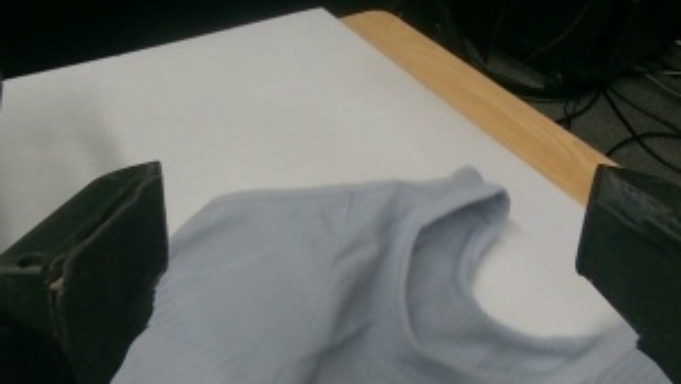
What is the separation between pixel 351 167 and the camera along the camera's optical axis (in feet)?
1.302

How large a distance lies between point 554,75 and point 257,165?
144.3cm

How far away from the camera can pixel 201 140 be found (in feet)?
1.332

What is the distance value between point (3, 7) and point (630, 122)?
1646mm

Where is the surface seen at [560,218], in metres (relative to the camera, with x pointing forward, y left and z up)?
(0.372, -0.164, -0.020)

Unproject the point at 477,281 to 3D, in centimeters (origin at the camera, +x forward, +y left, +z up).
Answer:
(32.7, -8.9, -5.8)

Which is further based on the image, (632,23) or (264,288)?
(632,23)

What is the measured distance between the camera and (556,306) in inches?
12.52

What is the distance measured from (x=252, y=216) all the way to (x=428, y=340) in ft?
0.409

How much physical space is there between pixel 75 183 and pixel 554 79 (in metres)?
1.564

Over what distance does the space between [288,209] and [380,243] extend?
6.0 centimetres

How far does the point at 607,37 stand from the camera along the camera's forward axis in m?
1.488

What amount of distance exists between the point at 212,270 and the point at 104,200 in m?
0.215

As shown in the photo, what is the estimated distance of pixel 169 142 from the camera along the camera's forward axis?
39.9 cm

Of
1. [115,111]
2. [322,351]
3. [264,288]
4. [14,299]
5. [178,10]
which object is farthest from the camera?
[178,10]

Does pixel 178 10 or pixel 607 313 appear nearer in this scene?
pixel 607 313

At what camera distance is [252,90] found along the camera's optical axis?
0.461 meters

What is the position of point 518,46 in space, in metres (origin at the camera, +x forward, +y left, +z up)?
(1.573, -0.573, 0.474)

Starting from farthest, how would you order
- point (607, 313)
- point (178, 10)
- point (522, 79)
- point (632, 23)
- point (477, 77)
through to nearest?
point (522, 79), point (632, 23), point (178, 10), point (477, 77), point (607, 313)

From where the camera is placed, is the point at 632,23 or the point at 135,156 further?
the point at 632,23

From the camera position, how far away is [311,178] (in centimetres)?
38.4

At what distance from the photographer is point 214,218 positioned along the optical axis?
30.3 centimetres

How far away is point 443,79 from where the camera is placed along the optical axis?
1.760ft
